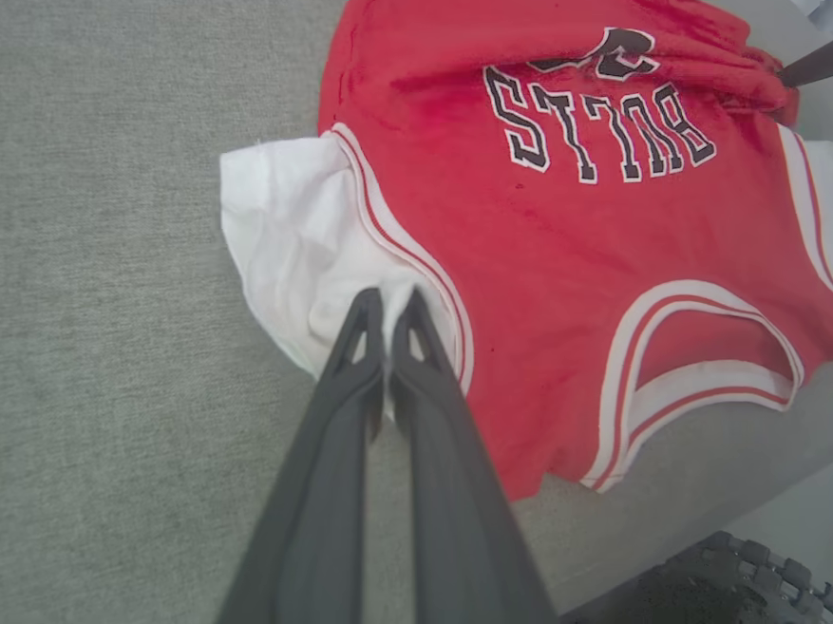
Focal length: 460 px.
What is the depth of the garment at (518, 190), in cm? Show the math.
True span ≈ 31.6 cm
Opposite edges: (330, 49), (792, 397)
Span in the image = sqrt((792 - 330)^2 + (397 - 49)^2) = 578 px
Depth = focal length * true span / span in the image = 460 * 31.6 / 578 = 25.1 cm
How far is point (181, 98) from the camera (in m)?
0.20
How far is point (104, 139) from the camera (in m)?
0.18
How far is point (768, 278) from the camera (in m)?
0.26
